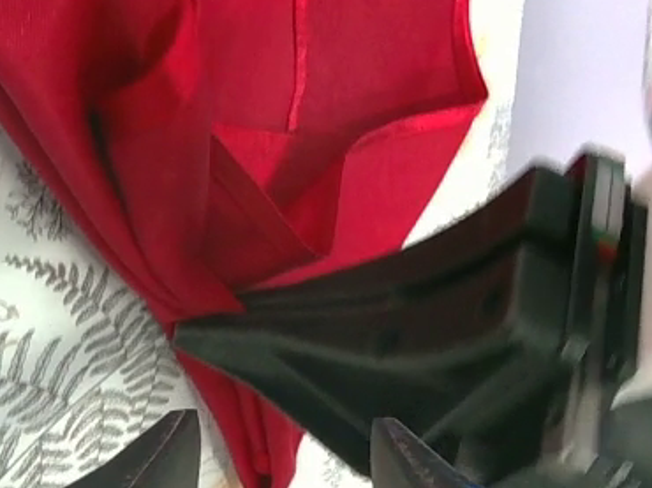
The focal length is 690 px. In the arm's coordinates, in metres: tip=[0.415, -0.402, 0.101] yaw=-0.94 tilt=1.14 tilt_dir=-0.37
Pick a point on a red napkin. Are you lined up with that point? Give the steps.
Red napkin: at (242, 97)
Where the gripper would land if it went straight down: (35, 363)
Offset right in the picture ≈ 0.093 m
Offset up in the picture ≈ 0.065 m
Picture right, in the arm's axes = (cos(yaw), sin(yaw)) = (cos(-0.94), sin(-0.94)) = (0.590, -0.808)
Picture up, in the arm's axes = (-sin(yaw), cos(yaw)) = (0.808, 0.590)
Move = offset right · picture right + offset up · picture up = 0.093 · (0.590, -0.808) + 0.065 · (0.808, 0.590) = (0.107, -0.037) m
New position = tip + move = (0.415, -0.402) + (0.107, -0.037) = (0.522, -0.439) m
Length of the move = √(0.107² + (-0.037)²) = 0.113 m
Lined up (within 0.02 m)? 0.113 ≥ 0.02, so no
